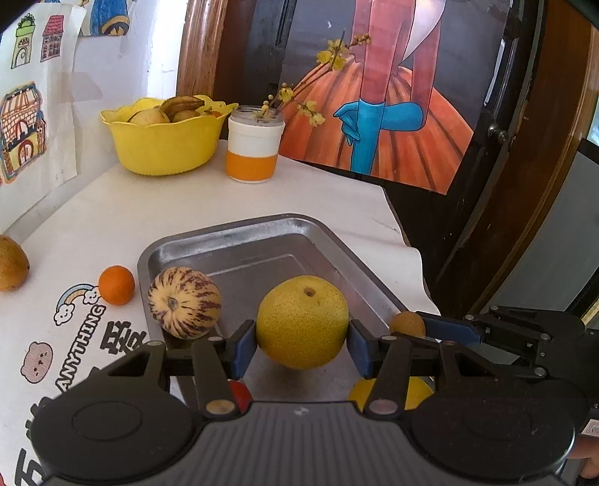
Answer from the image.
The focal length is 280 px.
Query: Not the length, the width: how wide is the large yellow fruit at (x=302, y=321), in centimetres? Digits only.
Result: 4.5
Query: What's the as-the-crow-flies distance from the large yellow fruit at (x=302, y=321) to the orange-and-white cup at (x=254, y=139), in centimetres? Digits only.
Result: 28.4
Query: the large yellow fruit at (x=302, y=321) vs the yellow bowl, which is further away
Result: yellow bowl
